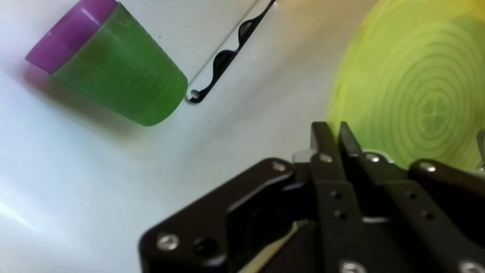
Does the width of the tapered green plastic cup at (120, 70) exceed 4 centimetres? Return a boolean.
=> true
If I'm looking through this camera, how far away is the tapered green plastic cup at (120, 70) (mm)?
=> It's roughly 245 millimetres from the lens.
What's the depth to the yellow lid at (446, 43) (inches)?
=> The camera is 8.0 inches from the yellow lid at (446, 43).
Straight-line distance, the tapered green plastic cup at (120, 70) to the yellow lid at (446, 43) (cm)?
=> That's roughly 22.0 centimetres.
